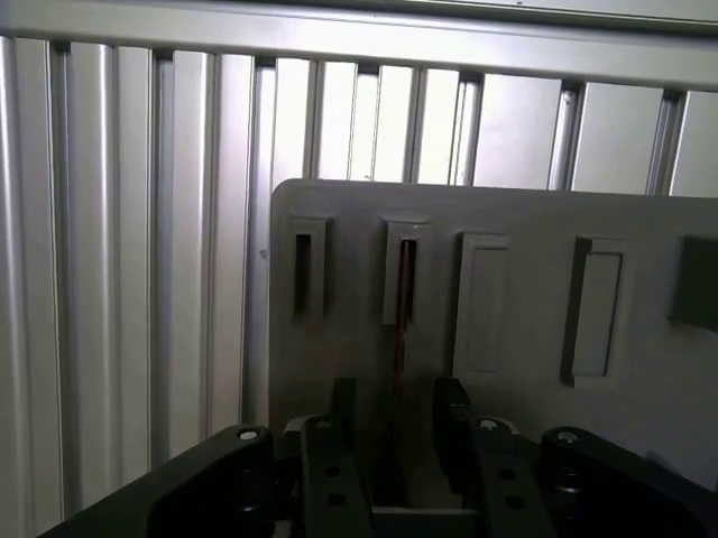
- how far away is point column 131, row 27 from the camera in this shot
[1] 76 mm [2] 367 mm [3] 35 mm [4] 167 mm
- [4] 167 mm
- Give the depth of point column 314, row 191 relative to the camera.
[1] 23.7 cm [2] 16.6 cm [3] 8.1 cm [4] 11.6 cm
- [2] 16.6 cm
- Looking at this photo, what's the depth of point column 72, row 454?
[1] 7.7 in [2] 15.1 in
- [1] 7.7 in
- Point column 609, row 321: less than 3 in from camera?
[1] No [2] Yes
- [1] No
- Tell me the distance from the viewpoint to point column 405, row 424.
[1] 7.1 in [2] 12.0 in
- [1] 7.1 in
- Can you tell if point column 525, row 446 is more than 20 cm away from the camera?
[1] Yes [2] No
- [2] No
